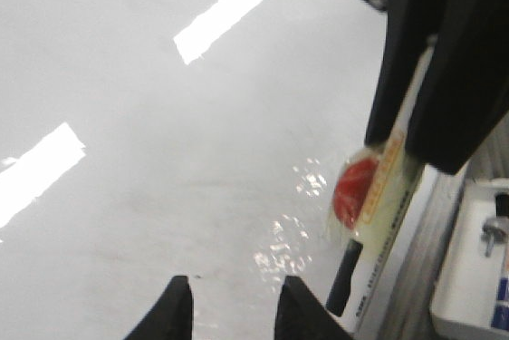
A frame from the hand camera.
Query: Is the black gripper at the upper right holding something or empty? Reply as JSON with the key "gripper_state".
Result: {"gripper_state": "holding something"}
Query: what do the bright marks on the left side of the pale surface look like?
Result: They look like white, slanted strips of reflected light.
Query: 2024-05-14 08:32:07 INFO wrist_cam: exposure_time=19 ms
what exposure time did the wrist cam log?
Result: The wrist cam logged an exposure time of 19 ms.
Query: So is the spot at (464, 316) left of the fingers, or right of them?
Result: right
Query: Seen from my wrist camera, is the spot at (464, 316) above or below my line, and how far in cm?
Result: 19.4 down
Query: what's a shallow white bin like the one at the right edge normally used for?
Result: holding small items
